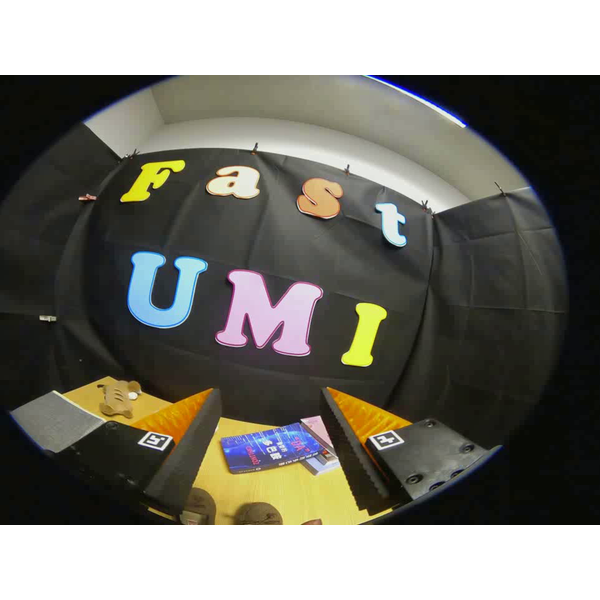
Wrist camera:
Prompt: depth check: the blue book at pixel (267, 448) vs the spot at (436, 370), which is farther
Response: Of the blue book at pixel (267, 448) and the spot at (436, 370), the one farther from the camera is the spot at (436, 370).

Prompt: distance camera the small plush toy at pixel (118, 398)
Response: The photo places the small plush toy at pixel (118, 398) at a depth of 39.2 cm.

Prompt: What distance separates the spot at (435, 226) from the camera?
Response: In this image, the depth of the spot at (435, 226) is roughly 97.7 cm.

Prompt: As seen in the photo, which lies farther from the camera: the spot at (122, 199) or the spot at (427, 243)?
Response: In this photo, of the spot at (122, 199) and the spot at (427, 243), the more distant one is the spot at (427, 243).

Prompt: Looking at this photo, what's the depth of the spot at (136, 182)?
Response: The distance between the lens and the spot at (136, 182) is 64.9 cm.

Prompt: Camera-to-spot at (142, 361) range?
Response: The spot at (142, 361) is at a depth of 62.8 cm.

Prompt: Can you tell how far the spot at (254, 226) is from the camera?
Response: The distance from the camera to the spot at (254, 226) comes out to 75.8 cm.

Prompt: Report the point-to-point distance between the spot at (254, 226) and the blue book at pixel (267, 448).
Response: The blue book at pixel (267, 448) lies at a distance from the spot at (254, 226) of about 88.5 cm.

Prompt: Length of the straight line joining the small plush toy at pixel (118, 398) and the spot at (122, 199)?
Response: The distance from the small plush toy at pixel (118, 398) to the spot at (122, 199) is 108.1 cm.

